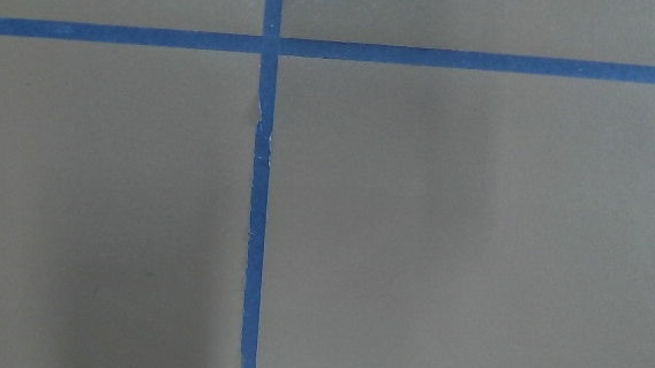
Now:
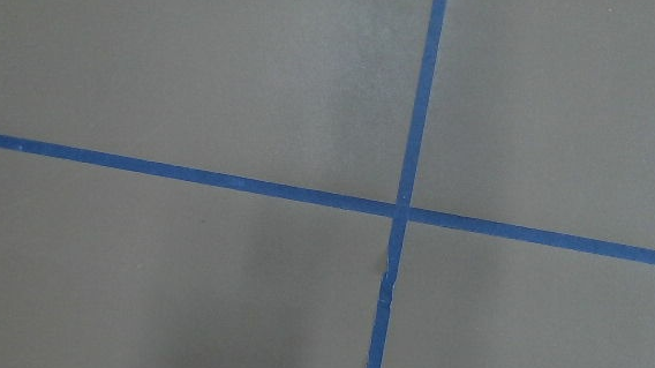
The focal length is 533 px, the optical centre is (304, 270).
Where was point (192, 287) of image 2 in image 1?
[29, 168]
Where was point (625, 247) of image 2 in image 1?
[539, 60]
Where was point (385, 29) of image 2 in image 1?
out of view
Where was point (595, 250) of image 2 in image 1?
[504, 68]
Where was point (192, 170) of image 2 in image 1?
[4, 20]
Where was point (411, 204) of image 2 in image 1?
[281, 34]
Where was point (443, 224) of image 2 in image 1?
[322, 55]
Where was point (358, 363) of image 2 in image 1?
[238, 234]
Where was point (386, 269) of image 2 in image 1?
[260, 118]
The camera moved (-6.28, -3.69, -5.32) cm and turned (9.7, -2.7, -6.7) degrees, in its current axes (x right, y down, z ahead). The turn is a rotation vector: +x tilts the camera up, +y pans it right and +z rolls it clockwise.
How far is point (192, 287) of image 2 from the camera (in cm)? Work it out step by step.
In image 1: (29, 168)
Lens distortion: small
With the camera's turn undone = (29, 168) rotated by (-9.7, 2.7, 6.7) degrees = (74, 232)
Shift in x = 74 − 192 = -118 px
Pixels from centre = 74 − 304 = -230 px
Depth = (focal length × move right − pixels from centre × move ahead) / shift = (533 × (-6.28) − (-230) × (-5.32)) / (-118) = (-3347.24 − 1223.6) / (-118) = -4570.84 / (-118) = 38.7 cm
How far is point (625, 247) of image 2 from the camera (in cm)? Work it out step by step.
In image 1: (539, 60)
Lens distortion: small
With the camera's turn undone = (539, 60) rotated by (-9.7, 2.7, 6.7) degrees = (575, 184)
Shift in y = 184 − 247 = -63 px
Pixels from centre = 184 − 270 = -86 px
Depth = (focal length × move down − pixels from centre × move ahead) / shift = (533 × (-3.69) − (-86) × (-5.32)) / (-63) = (-1966.77 − 457.52) / (-63) = -2424.29 / (-63) = 38.5 cm
